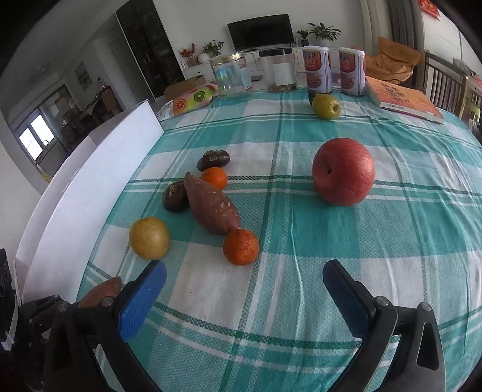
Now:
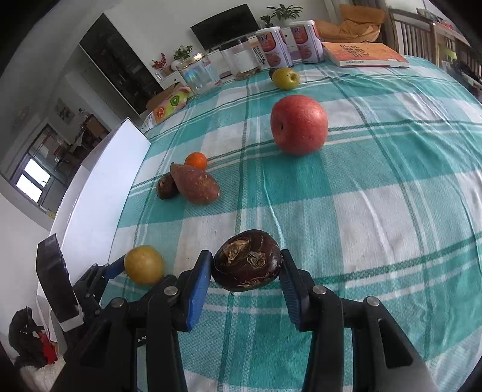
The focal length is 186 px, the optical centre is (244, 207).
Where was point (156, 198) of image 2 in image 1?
[160, 206]
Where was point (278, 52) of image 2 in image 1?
[321, 74]
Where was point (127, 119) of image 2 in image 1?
[146, 102]
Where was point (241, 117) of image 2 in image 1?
[272, 137]
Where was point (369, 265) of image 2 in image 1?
hidden
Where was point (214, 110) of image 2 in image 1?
[241, 119]
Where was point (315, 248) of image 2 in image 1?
[334, 312]
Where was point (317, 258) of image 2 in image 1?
[334, 323]
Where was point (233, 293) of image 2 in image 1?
[240, 342]
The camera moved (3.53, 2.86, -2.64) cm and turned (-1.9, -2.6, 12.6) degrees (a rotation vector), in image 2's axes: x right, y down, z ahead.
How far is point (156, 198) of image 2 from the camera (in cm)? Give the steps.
Same point in image 1: (160, 206)
Lens distortion: too large to triangulate
Depth by eye ≈ 27.7 cm
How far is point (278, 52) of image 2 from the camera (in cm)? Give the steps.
Same point in image 1: (321, 74)
Lens distortion: too large to triangulate
Depth by eye ≈ 32.1 cm
